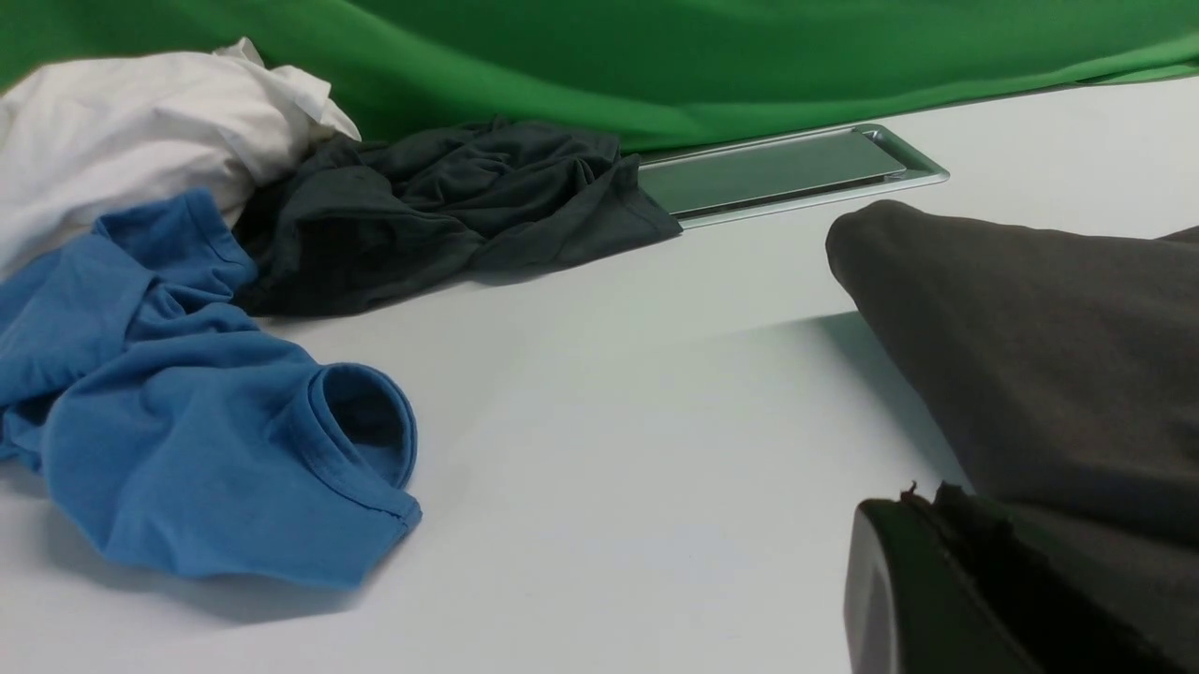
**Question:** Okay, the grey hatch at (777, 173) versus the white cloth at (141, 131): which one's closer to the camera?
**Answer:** white cloth

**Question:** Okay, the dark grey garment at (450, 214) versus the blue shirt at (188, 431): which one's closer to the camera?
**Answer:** blue shirt

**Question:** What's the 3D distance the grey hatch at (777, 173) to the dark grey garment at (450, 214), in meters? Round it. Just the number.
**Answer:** 0.23

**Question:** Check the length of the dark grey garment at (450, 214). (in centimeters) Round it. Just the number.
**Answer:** 24

